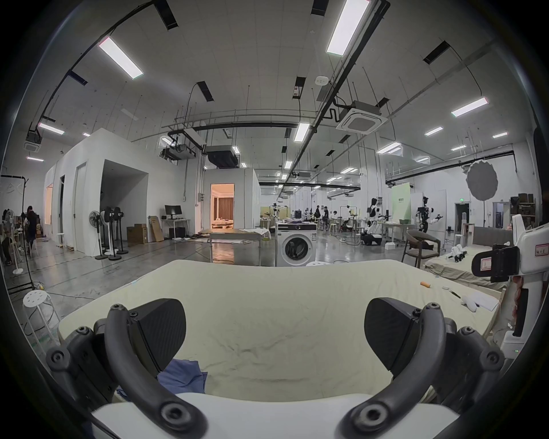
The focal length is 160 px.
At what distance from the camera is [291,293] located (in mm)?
791

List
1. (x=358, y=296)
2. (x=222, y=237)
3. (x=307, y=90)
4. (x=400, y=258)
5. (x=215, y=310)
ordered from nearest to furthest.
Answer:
1. (x=215, y=310)
2. (x=358, y=296)
3. (x=222, y=237)
4. (x=400, y=258)
5. (x=307, y=90)

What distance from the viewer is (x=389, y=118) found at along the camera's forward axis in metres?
3.72

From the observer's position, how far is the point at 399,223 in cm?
430.9

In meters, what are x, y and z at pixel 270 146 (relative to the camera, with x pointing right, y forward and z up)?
(-0.270, 8.801, 4.278)

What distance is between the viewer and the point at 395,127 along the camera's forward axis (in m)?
5.64

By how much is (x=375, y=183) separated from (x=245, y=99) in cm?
676.0

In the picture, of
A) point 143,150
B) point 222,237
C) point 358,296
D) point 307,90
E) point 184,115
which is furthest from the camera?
point 184,115

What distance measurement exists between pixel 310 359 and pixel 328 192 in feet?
29.73

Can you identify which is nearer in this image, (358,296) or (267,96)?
(358,296)

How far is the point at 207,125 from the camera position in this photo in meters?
4.24

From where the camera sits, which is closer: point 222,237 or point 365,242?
point 222,237

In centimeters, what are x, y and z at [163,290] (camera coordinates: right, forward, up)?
(-59.0, 66.9, -37.4)

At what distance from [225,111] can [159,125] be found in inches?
138.49

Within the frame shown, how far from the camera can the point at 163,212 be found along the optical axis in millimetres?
5199

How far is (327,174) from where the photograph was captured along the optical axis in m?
9.10

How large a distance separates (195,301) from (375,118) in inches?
178.85

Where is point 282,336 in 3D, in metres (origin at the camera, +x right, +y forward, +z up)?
(0.027, 0.456, -0.397)

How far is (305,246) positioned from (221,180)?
234.29 inches

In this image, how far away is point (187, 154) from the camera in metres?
5.56

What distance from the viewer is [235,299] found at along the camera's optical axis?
27.61 inches

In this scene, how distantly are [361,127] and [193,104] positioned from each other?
606.6 cm
